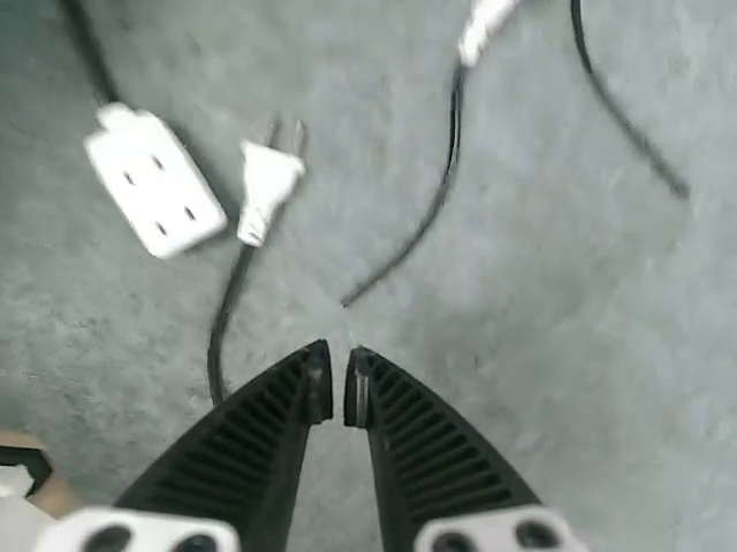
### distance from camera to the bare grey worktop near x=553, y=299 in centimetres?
From where the picture was taken, the bare grey worktop near x=553, y=299 is about 26.5 cm away.

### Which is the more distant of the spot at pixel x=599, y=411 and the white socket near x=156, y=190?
Of the spot at pixel x=599, y=411 and the white socket near x=156, y=190, the one farther from the camera is the spot at pixel x=599, y=411.

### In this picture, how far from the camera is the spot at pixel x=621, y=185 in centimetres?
The spot at pixel x=621, y=185 is at a depth of 25.7 cm.

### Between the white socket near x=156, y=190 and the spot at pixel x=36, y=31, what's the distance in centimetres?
The segment joining the white socket near x=156, y=190 and the spot at pixel x=36, y=31 has a length of 7.3 cm.

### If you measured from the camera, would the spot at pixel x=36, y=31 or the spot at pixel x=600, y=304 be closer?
For the spot at pixel x=36, y=31 versus the spot at pixel x=600, y=304, closer to the camera is the spot at pixel x=36, y=31.

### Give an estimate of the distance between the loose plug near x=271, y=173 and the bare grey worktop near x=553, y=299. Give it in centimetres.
A straight line from the loose plug near x=271, y=173 to the bare grey worktop near x=553, y=299 would be 15.2 cm long.

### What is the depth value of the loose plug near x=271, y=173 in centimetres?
The depth of the loose plug near x=271, y=173 is 21.9 cm.

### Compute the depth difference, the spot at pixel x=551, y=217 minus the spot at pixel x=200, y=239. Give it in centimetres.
The depth offset of the spot at pixel x=551, y=217 relative to the spot at pixel x=200, y=239 is 3.3 cm.

